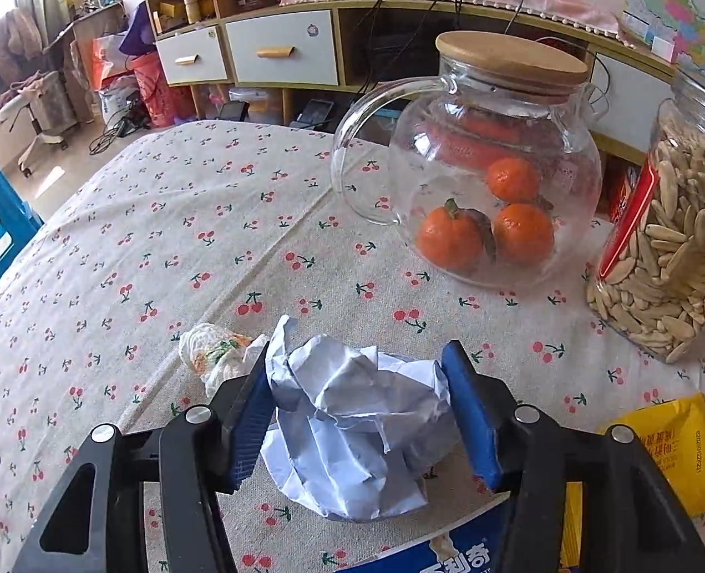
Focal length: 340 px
camera to the small crumpled tissue at (215, 354) distance pls
Answer in centimetres.
Answer: About 15.4cm.
Distance from camera: which is greater, the cherry-print tablecloth at (154, 257) or the surface at (339, 415)?
Answer: The cherry-print tablecloth at (154, 257).
the depth at the crumpled white paper at (359, 418)? Answer in centimetres.
Answer: About 9.0cm.
Where along the depth axis is the surface at (463, 500), counting from the camera? Answer in centimetres.
Answer: About 12.5cm.
is the surface at (465, 133) nearer to camera compared to the surface at (159, 244)
Answer: Yes.
depth of the surface at (209, 242) relative to the surface at (407, 160), how much more
Answer in centimetres.
Answer: About 5.6cm.
Is it more than 8.9cm from the camera to the surface at (337, 149)?
Answer: Yes.
how far away is the surface at (337, 149) from the crumpled white paper at (359, 418)
Answer in centimetres.
Answer: About 11.7cm.
